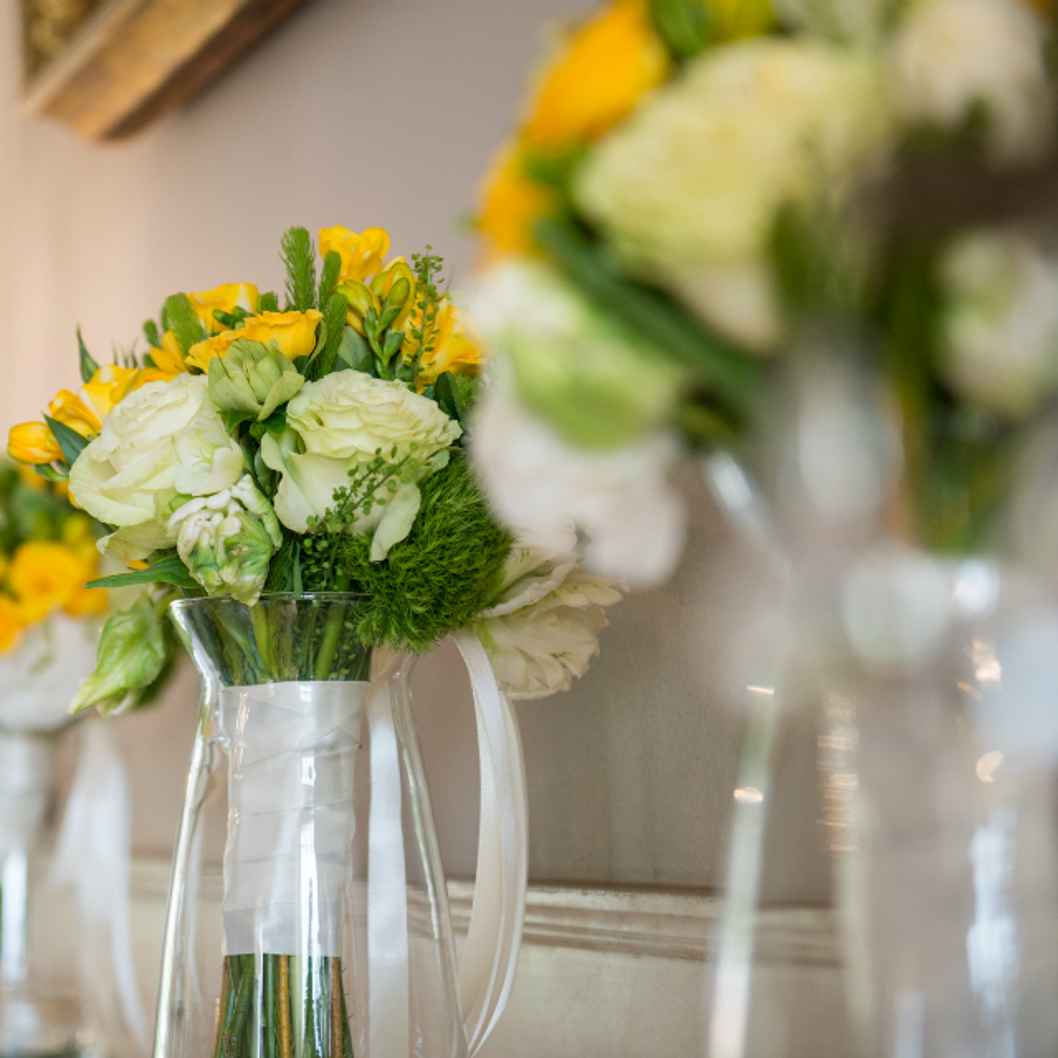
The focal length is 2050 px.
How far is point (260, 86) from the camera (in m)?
1.19
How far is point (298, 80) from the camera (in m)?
1.15
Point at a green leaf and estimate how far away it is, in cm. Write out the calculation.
Pixel: (653, 318)
Edges: (538, 227), (757, 397)
Apparent size = √((757 - 538)² + (397 - 227)²) = 277 px
Physical size ≈ 7.5 cm
Depth = focal length × physical size / apparent size = 2050 × 7.5 / 277 = 55.5 cm
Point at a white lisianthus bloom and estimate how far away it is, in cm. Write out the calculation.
Pixel: (734, 171)
Edges: (632, 266), (853, 52)
Apparent size = √((853 - 632)² + (266 - 52)²) = 308 px
Physical size ≈ 8.2 cm
Depth = focal length × physical size / apparent size = 2050 × 8.2 / 308 = 54.6 cm
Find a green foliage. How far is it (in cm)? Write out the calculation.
Pixel: (430, 566)
Edges: (369, 645), (483, 496)
Apparent size = √((483 - 369)² + (645 - 496)²) = 188 px
Physical size ≈ 6.8 cm
Depth = focal length × physical size / apparent size = 2050 × 6.8 / 188 = 74.1 cm
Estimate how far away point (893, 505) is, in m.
0.55
